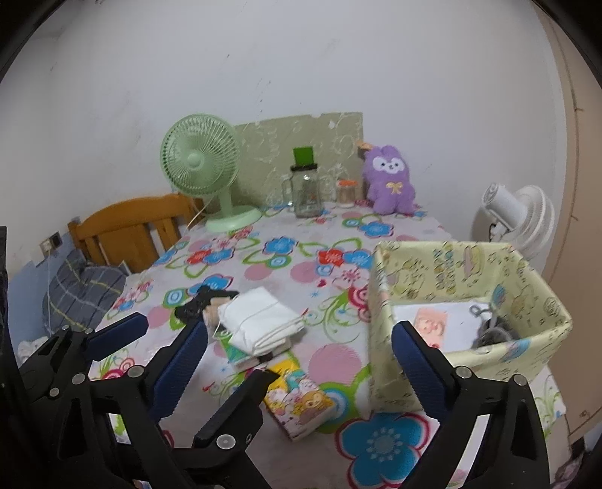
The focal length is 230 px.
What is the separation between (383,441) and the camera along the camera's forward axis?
5.72 inches

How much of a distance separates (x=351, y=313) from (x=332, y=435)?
165 millimetres

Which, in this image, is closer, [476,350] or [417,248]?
[476,350]

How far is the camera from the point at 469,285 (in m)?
0.239

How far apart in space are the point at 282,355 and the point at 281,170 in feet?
1.937

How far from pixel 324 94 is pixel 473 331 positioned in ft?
2.244

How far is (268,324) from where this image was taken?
0.746 feet

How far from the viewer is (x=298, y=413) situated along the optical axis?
16.4 centimetres

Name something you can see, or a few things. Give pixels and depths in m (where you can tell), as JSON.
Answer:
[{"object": "pale yellow patterned box", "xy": [470, 263], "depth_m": 0.227}, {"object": "white fan", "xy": [516, 210]}, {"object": "yellow tissue pack", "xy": [297, 391], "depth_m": 0.182}, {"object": "folded white cloth", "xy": [260, 323], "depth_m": 0.230}, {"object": "purple plush", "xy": [391, 180], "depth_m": 0.555}]

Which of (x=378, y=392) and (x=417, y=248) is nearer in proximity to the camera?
(x=378, y=392)

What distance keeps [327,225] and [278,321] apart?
1.191 ft

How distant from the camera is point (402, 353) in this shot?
95 millimetres

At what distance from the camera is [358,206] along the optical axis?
2.140 ft

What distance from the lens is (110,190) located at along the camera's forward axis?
29.36 inches

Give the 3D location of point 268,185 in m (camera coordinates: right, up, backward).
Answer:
(-0.098, 0.233, -0.723)

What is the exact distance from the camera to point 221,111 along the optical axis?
23.66 inches

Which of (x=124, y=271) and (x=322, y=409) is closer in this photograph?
(x=322, y=409)

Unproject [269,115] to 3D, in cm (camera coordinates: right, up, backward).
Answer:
(-9.1, 43.3, -60.6)
